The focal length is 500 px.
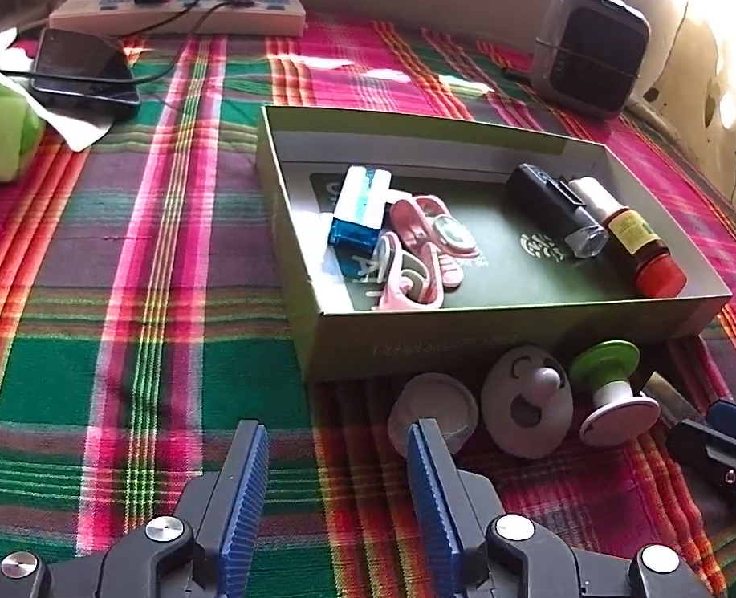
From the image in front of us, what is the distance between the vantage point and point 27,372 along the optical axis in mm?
144

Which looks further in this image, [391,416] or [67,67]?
[67,67]

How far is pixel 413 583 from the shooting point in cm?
13.0

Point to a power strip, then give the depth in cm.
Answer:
(181, 14), 37.7 cm

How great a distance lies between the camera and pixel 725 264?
32.8cm

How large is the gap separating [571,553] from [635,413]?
112 mm

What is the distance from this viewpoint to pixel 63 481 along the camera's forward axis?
124mm

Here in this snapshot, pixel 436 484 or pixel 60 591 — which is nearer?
pixel 60 591

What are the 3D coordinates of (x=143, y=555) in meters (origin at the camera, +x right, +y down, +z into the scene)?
(-0.036, 0.042, 0.066)

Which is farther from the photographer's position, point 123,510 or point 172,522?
point 123,510

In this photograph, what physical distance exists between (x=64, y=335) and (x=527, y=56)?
64.2 centimetres

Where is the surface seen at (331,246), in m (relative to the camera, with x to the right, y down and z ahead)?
(-0.016, -0.024, 0.220)

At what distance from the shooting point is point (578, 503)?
16.0 centimetres

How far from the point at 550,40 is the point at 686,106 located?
35.2 cm

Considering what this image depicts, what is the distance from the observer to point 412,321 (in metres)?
0.16

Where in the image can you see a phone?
(81, 70)

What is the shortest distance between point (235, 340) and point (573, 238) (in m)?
0.19

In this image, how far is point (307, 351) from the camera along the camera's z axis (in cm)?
15.6

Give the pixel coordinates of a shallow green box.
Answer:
(496,323)

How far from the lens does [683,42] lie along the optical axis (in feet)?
1.80
